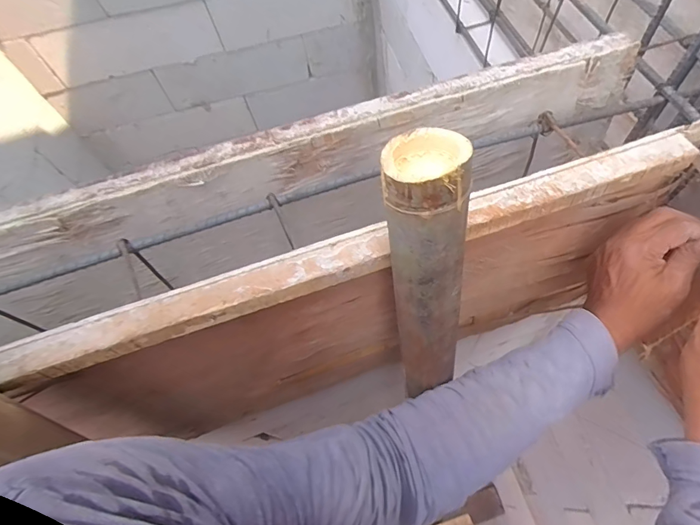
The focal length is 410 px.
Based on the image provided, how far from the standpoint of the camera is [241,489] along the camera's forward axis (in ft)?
0.85

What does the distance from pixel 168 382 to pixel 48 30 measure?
1.65 m

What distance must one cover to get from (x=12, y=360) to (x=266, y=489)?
0.21 meters

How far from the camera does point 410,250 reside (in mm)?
260

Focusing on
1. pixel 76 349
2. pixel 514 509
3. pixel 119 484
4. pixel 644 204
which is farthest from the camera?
pixel 514 509

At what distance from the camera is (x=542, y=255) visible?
0.44 m

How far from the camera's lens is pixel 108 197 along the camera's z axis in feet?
1.35

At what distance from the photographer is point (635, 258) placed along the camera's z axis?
341 mm

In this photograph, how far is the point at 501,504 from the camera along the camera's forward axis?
1831mm

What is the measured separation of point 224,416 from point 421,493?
28.3 cm

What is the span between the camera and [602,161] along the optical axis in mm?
341

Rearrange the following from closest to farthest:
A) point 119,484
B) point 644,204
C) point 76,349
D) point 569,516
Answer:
point 119,484 < point 76,349 < point 644,204 < point 569,516

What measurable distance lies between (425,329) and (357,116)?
232 millimetres

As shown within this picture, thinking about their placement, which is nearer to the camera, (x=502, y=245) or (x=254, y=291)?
(x=254, y=291)

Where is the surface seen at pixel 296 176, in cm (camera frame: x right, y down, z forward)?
(-5.4, -9.1, 43.3)

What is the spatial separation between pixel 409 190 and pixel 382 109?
23.0cm

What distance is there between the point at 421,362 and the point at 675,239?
0.25 m

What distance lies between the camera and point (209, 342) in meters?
0.39

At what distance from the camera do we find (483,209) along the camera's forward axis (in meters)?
0.33

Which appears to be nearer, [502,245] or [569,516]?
[502,245]

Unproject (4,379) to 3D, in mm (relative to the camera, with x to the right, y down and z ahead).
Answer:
(-244, 84, 316)

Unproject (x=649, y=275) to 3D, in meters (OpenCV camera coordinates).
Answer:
(0.265, 0.012, 0.333)

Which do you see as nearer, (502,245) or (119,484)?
(119,484)
